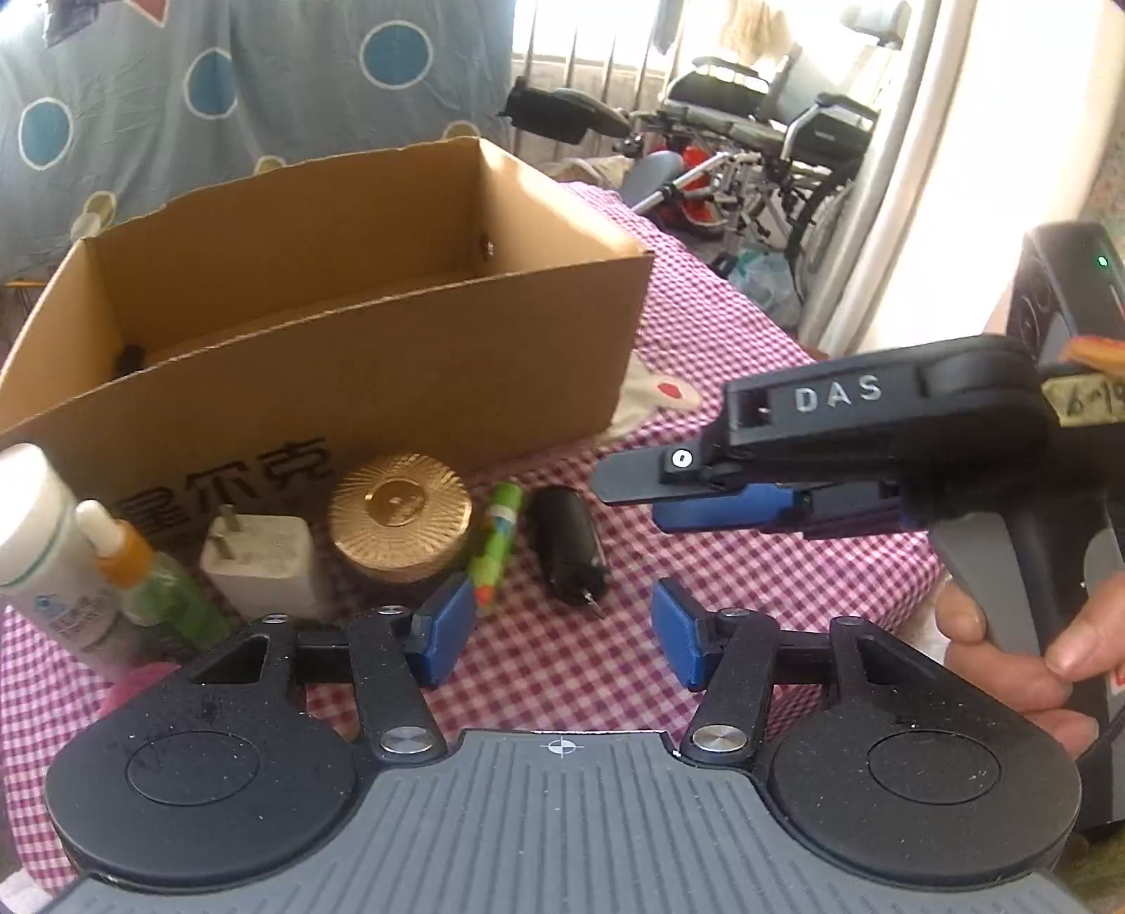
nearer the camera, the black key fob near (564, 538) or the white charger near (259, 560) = the white charger
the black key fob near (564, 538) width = 27 millimeters
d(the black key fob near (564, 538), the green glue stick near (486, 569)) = 37 millimeters
